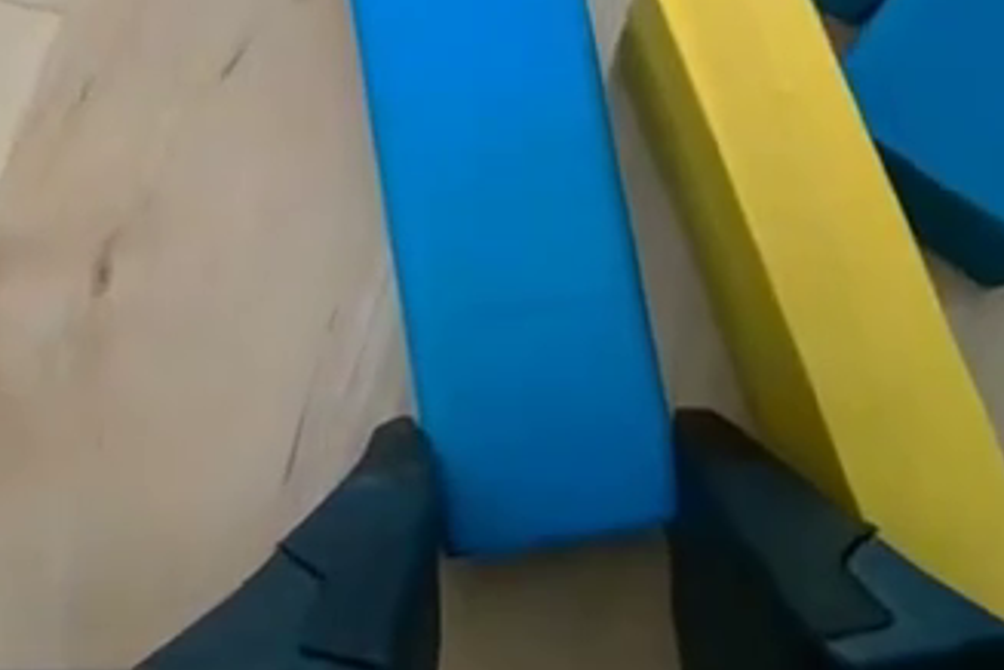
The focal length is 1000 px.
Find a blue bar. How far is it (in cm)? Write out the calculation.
Position in the image: (541, 407)
Opposite edges: (389, 212), (615, 168)
Span in the image = sqrt((615 - 389)**2 + (212 - 168)**2) = 230 px
Actual span ~ 2.3 cm
Distance from the camera = focal length * actual span / span in the image = 1000 * 2.3 / 230 = 10.0 cm
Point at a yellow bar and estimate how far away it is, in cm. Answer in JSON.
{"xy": [858, 382], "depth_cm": 8.6}
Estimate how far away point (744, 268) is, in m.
0.095
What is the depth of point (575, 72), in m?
0.099
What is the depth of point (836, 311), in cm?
8.8
